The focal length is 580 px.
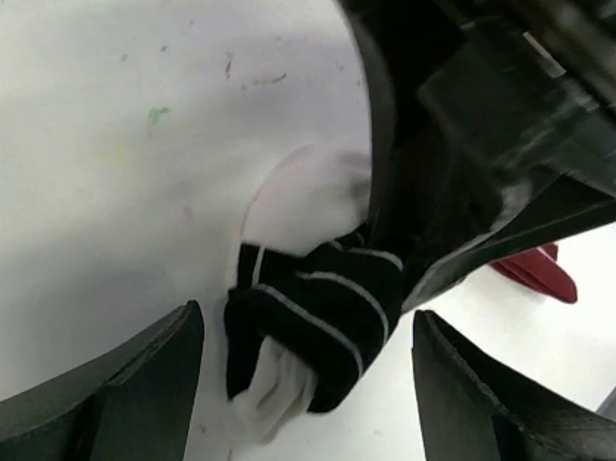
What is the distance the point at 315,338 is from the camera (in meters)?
0.15

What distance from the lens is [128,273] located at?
0.538 ft

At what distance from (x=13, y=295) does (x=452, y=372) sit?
110mm

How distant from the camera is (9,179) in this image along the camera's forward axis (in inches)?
5.85

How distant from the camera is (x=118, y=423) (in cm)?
9.3

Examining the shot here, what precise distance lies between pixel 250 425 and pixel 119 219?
2.69 inches

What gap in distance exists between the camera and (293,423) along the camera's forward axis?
0.19m

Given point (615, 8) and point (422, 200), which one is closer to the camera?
point (615, 8)

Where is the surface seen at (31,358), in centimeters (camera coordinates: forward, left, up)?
(14.8, 7.1, -3.3)

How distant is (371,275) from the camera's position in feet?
0.56

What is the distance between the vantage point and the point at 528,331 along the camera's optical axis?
272 mm

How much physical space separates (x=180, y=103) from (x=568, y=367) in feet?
0.77

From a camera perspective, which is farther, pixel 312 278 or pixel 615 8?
pixel 312 278

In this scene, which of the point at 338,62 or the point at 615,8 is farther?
the point at 338,62

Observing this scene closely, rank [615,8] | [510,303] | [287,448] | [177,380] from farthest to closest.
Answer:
[510,303], [287,448], [177,380], [615,8]

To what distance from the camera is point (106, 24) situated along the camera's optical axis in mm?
166

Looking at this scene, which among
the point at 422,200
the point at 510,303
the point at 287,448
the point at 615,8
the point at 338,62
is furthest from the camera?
the point at 510,303

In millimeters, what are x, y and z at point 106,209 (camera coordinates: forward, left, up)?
(162, 56, 6)

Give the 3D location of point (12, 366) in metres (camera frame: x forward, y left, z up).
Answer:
(0.145, 0.074, -0.034)

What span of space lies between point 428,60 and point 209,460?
130 millimetres

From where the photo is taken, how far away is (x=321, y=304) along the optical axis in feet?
0.53

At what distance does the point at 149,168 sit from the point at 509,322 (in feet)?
0.59
